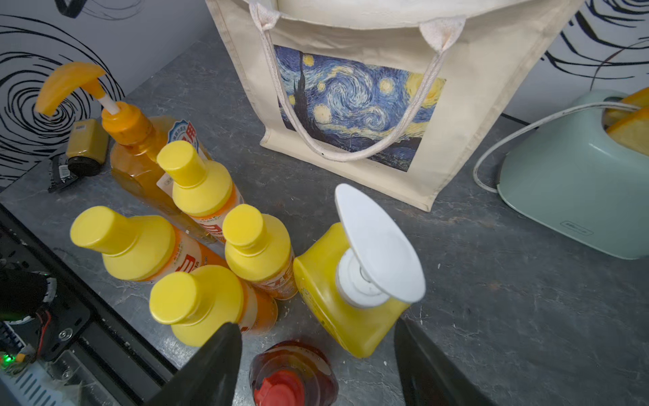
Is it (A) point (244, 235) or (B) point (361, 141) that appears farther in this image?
(B) point (361, 141)

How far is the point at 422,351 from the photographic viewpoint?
7.4 centimetres

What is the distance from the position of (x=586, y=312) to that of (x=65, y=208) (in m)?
0.898

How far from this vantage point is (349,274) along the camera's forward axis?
0.131 m

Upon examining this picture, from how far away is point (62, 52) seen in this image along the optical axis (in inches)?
18.92

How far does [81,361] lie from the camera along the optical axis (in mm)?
321

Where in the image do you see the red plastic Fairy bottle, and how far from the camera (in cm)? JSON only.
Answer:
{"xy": [293, 376], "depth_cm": 15.9}

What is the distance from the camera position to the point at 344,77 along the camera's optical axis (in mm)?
266

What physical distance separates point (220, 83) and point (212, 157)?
0.211 metres

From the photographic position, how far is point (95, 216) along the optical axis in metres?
0.156

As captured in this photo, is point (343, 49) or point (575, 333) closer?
point (343, 49)

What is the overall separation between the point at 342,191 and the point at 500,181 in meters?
0.444

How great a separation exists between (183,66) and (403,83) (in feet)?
1.976

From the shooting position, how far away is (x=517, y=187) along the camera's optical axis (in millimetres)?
378

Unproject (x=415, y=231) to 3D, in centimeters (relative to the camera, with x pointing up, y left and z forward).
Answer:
(-4.9, -17.2, 40.0)

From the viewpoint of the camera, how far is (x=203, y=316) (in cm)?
14.9

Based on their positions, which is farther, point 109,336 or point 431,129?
point 109,336

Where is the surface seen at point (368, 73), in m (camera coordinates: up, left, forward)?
(0.132, -0.056, 0.251)
